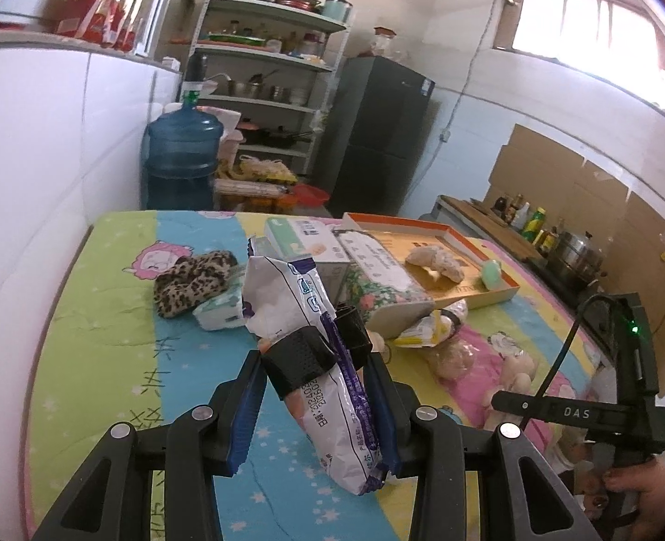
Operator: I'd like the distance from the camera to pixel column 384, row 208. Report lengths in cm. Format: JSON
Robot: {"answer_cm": 244}
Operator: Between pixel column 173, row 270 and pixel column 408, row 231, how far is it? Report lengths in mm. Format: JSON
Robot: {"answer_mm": 454}
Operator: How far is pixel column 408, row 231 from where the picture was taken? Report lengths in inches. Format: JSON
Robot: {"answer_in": 22}
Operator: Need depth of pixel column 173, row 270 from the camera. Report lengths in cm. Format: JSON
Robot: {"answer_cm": 25}
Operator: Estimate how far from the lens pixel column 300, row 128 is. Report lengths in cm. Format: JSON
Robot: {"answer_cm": 214}
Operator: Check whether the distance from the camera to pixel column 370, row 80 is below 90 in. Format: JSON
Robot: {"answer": true}
